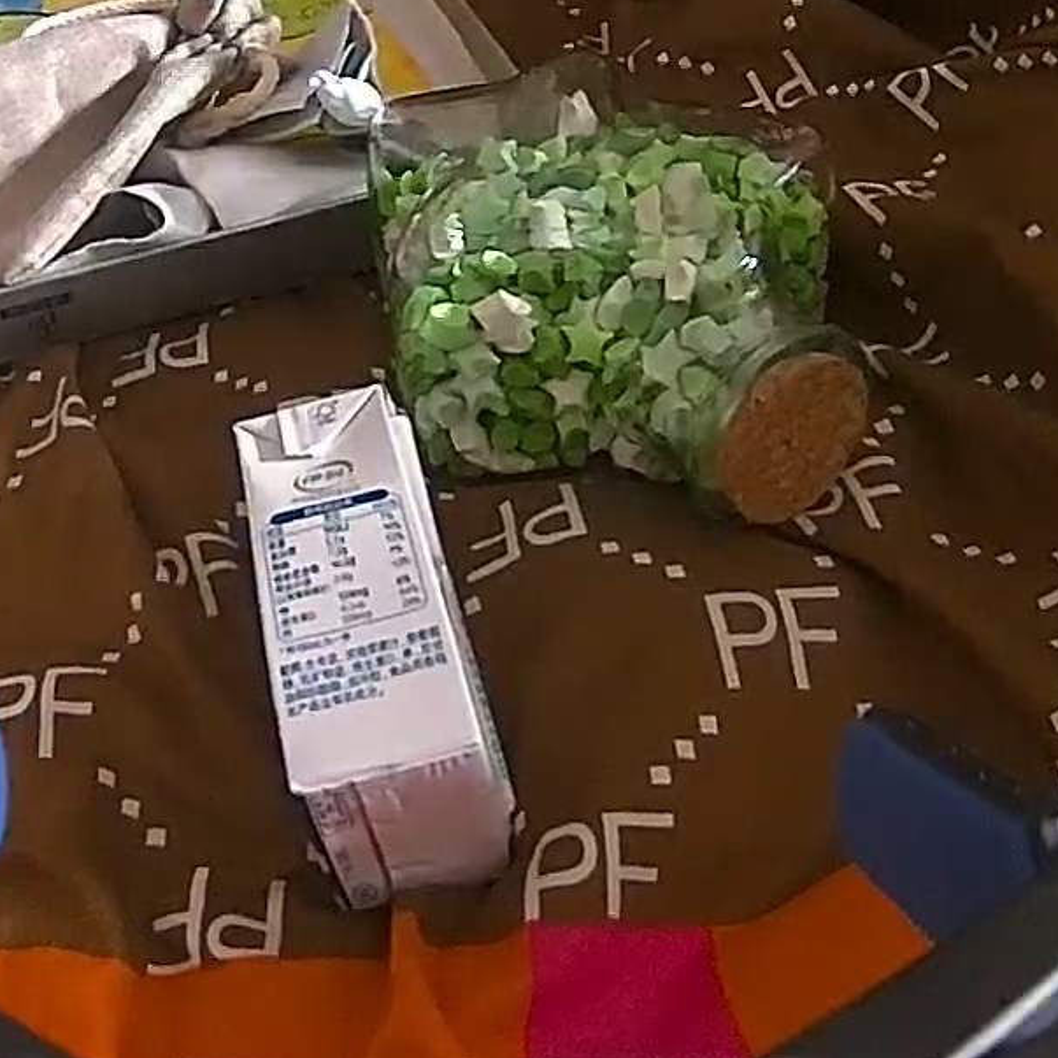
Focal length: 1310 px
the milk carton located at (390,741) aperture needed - 3.9 centimeters.
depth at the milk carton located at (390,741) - 23.9 centimeters.
